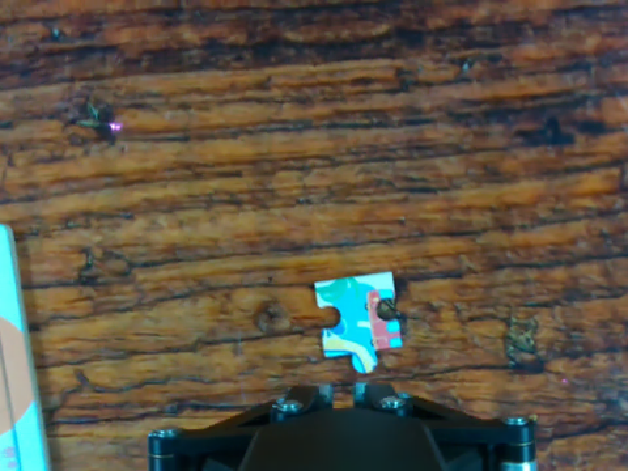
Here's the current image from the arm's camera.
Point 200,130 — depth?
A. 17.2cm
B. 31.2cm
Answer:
B. 31.2cm
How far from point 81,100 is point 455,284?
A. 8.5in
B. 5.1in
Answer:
A. 8.5in
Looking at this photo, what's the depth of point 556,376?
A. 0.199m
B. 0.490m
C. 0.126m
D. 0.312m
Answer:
D. 0.312m
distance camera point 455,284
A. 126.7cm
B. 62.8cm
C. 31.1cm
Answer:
C. 31.1cm
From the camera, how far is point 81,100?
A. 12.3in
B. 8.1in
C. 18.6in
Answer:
A. 12.3in
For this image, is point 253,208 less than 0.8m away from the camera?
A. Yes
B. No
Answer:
A. Yes
